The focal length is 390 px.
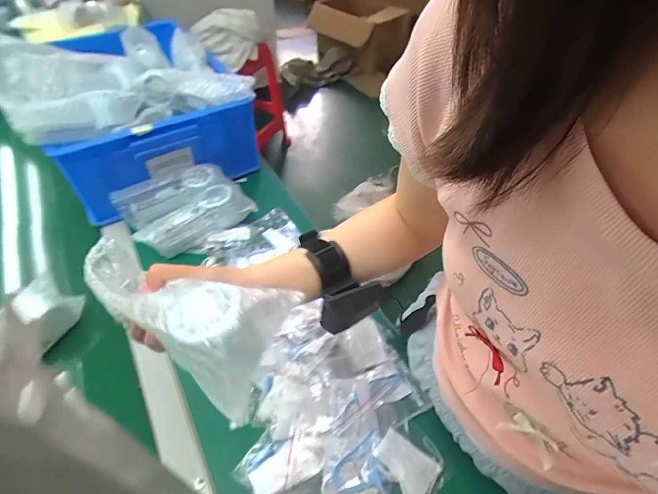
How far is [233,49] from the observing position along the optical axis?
1.760m

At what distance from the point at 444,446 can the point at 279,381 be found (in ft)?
0.693

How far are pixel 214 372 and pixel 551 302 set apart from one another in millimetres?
220

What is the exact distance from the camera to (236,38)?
1.765 metres

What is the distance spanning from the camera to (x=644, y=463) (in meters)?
0.187

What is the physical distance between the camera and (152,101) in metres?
0.662

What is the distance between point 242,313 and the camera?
28.3 centimetres

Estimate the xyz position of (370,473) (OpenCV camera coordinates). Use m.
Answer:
(0.046, 0.251, 0.431)

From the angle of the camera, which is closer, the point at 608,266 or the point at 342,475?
the point at 608,266

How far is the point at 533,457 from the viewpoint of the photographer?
30.3 centimetres

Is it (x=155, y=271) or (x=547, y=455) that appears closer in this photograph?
(x=547, y=455)

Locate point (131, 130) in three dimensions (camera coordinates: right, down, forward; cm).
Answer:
(-31.3, -18.4, 61.6)

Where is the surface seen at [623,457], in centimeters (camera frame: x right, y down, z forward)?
(14.8, 10.6, 19.6)

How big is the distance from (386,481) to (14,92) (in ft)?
2.556

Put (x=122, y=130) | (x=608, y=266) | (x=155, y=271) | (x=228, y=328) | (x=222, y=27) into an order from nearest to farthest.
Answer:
(x=608, y=266) < (x=228, y=328) < (x=155, y=271) < (x=122, y=130) < (x=222, y=27)

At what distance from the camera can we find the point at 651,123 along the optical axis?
0.458ft

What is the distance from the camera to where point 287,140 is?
7.427ft

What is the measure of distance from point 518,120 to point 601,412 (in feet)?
0.496

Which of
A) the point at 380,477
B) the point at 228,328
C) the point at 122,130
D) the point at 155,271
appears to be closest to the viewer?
the point at 228,328

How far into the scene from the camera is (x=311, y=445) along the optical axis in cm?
44.5

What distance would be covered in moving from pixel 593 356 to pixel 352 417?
12.41 inches

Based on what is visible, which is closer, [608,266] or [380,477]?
[608,266]

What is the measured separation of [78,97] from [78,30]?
0.792 meters
